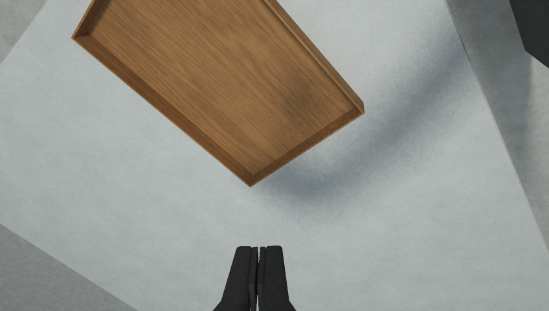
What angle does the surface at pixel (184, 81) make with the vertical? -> ~90 degrees
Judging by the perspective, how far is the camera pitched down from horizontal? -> ~51 degrees
